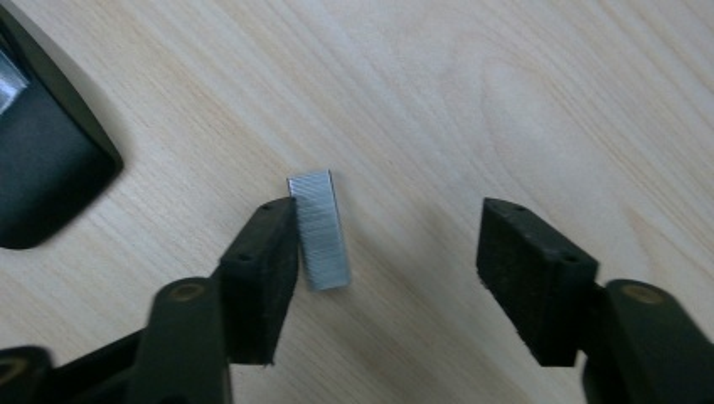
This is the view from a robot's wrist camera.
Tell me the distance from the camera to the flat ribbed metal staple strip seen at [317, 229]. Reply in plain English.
Its depth is about 0.093 meters.
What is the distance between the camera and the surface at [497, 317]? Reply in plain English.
The camera is 0.122 meters from the surface at [497, 317].
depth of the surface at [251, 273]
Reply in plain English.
Approximately 0.063 meters.
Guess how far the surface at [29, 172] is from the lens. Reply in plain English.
0.098 meters, roughly.
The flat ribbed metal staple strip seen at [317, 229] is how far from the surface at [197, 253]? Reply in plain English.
They're about 0.046 meters apart.
